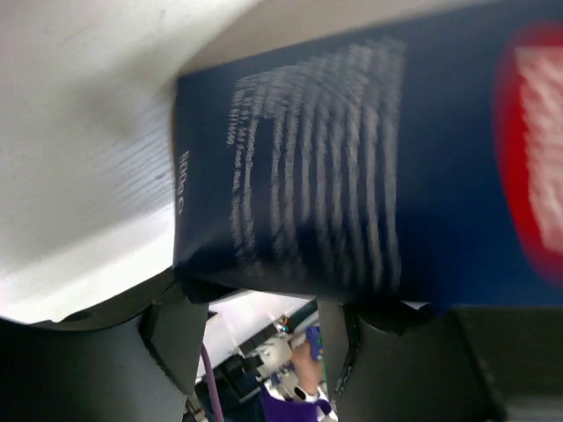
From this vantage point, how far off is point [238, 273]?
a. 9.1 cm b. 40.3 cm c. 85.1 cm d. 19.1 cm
a. 9.1 cm
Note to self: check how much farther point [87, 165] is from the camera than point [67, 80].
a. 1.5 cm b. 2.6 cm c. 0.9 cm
b. 2.6 cm
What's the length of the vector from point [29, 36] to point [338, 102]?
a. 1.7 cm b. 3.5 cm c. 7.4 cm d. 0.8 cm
c. 7.4 cm
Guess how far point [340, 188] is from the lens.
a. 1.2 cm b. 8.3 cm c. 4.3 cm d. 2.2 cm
b. 8.3 cm
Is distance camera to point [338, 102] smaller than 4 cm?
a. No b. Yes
a. No
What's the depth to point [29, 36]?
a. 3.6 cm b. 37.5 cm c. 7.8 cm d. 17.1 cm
c. 7.8 cm
